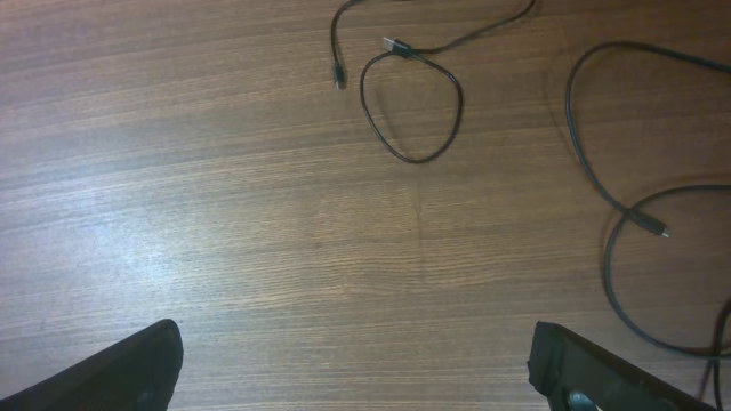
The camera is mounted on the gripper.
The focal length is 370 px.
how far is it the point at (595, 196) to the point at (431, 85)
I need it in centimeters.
19.0 centimeters
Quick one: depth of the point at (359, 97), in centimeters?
37.7 centimeters
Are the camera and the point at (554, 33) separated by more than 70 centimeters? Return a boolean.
false
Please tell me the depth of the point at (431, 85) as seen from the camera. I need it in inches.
14.7 inches
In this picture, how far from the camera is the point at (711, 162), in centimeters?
34.2 centimeters
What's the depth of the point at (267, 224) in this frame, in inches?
14.2 inches
